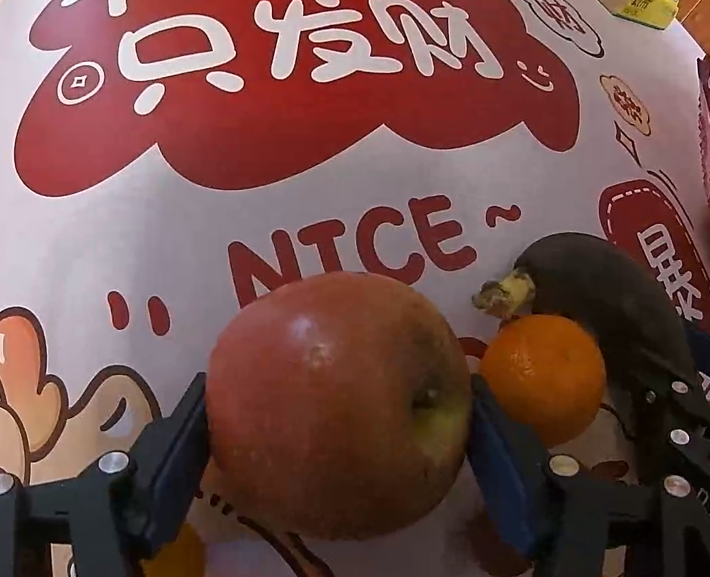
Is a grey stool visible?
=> nope
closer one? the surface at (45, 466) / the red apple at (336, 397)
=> the red apple at (336, 397)
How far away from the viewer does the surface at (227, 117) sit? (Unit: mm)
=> 155 mm
